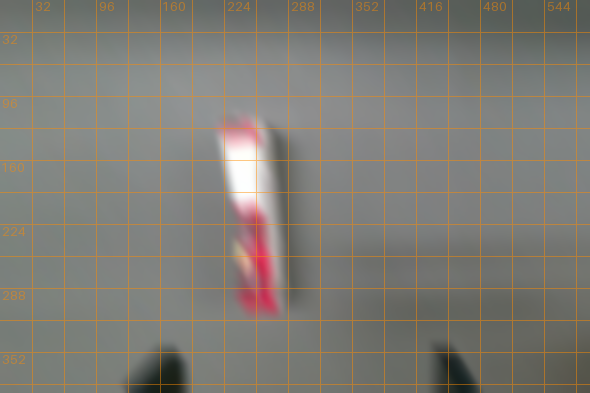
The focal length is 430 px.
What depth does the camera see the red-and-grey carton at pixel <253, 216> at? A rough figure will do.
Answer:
47 centimetres
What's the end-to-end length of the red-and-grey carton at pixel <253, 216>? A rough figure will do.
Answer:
21 centimetres
